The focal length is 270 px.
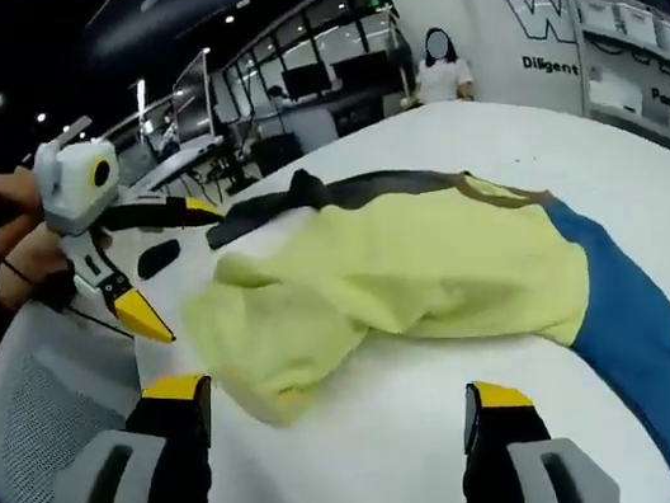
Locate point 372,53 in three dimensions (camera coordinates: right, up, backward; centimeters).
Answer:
(45.9, 242.6, -261.7)

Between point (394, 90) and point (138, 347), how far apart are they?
2563mm

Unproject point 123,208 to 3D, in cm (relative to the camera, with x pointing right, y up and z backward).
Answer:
(-20.0, 4.2, -19.4)

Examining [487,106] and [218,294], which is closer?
[218,294]

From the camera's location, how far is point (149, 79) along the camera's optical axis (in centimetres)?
364.1

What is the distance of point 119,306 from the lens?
11.9cm

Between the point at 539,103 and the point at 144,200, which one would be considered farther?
the point at 539,103

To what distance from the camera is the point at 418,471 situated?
0.107 m

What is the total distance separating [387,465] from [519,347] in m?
0.116

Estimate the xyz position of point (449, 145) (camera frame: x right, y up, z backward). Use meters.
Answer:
(0.228, 0.213, -0.471)

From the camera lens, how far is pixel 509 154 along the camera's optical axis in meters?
0.381

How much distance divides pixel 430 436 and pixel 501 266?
5.93 inches

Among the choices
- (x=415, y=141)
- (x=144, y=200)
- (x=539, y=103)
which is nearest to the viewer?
(x=144, y=200)

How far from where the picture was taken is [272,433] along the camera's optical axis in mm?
148

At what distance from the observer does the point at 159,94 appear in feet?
13.051

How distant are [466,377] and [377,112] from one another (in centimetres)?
236.8

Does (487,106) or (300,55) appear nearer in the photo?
(487,106)

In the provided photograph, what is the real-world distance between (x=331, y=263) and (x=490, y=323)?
0.161 m

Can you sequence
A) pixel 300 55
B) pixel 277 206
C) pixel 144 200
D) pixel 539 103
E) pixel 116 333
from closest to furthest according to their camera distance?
pixel 144 200 < pixel 116 333 < pixel 277 206 < pixel 539 103 < pixel 300 55

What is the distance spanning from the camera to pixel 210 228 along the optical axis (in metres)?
0.472

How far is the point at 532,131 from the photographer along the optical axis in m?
0.459

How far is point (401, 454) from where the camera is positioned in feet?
0.389

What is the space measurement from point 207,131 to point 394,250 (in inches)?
21.76
